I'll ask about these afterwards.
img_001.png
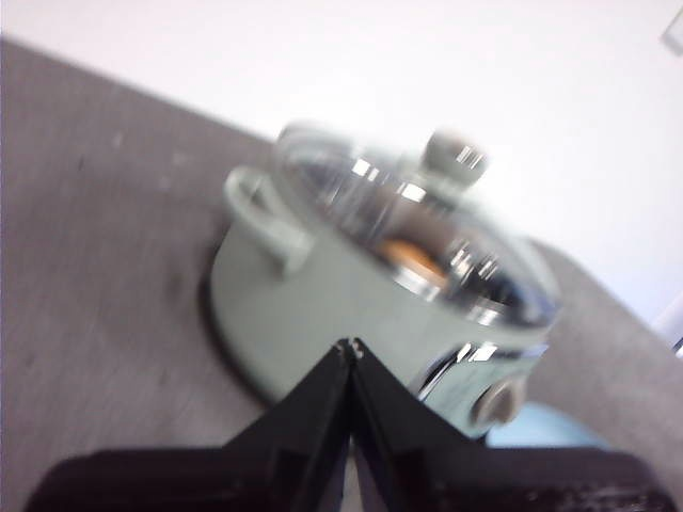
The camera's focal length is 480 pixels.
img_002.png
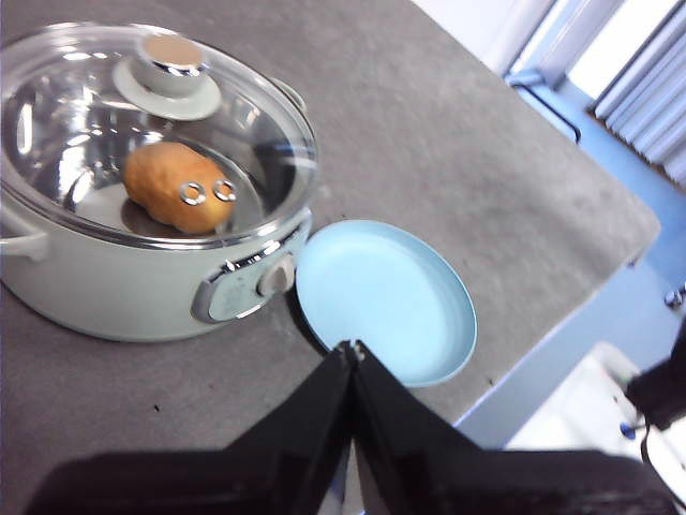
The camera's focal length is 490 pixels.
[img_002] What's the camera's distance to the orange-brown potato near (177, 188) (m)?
0.373
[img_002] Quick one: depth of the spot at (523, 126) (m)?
0.920
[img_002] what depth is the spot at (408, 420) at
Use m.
0.088
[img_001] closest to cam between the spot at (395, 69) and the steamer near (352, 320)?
steamer near (352, 320)
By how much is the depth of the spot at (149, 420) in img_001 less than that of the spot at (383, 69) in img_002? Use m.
0.582
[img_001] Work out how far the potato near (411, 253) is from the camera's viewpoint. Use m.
0.396
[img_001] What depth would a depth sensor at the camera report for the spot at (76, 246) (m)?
0.364
